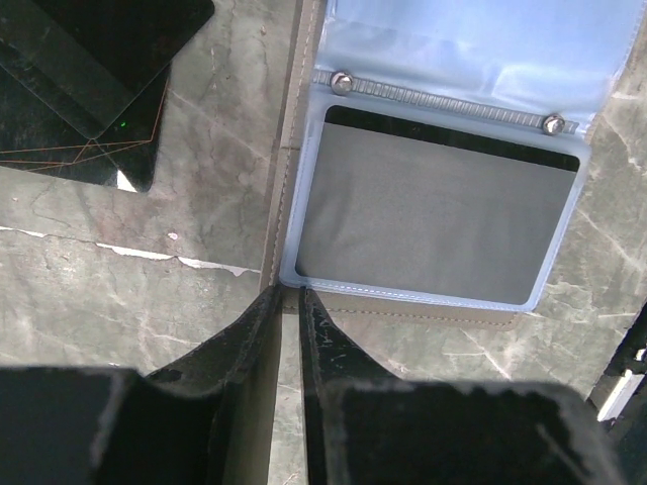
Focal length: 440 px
the point at [356, 443] distance to camera: 30 mm.
far object the point at [94, 106] vs the point at [424, 298]: The point at [424, 298].
the point at [269, 311] camera range: 116 mm.
distance camera to the point at [29, 358]: 157 mm.
lens-to-point at [500, 153] distance: 138 mm.
the point at [47, 87] range from camera: 120 mm.
